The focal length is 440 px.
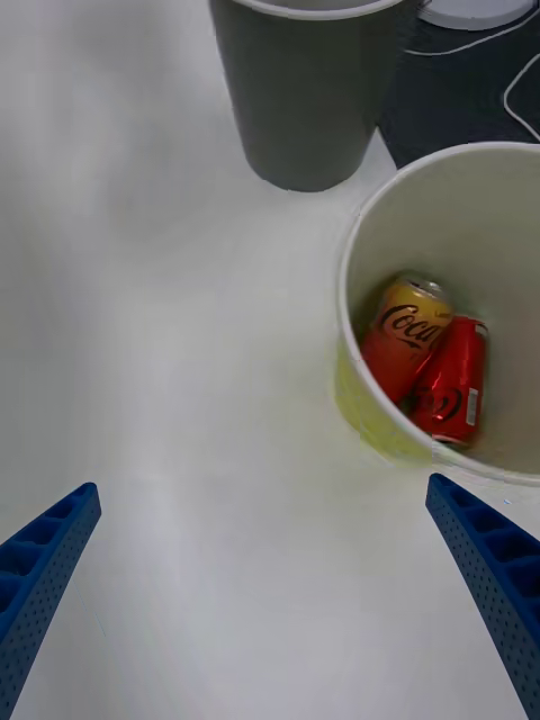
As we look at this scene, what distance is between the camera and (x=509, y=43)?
2.008ft

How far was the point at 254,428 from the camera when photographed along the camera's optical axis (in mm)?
464

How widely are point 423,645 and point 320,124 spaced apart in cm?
50.3

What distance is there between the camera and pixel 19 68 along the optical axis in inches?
24.34

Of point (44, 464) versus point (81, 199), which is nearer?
point (44, 464)

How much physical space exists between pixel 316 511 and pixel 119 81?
619 millimetres

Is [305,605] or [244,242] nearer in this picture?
[305,605]

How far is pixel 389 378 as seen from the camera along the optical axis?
38.5 centimetres

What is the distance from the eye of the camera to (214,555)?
0.43 metres

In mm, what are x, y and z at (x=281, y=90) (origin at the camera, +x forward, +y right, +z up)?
(393, 15, 245)

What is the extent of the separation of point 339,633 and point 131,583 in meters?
0.20

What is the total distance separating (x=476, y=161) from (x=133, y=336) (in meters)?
0.37

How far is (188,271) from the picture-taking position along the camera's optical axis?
20.38 inches

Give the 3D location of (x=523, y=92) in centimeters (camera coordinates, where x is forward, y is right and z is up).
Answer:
(58.6, 34.6, 36.4)

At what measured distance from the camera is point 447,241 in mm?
349

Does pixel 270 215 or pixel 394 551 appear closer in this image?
pixel 394 551

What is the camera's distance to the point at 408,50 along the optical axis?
616mm

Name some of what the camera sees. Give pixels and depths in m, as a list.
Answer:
- gray bin (304, 100): 0.396 m
- green bin (351, 339): 0.241 m
- can (404, 327): 0.349 m
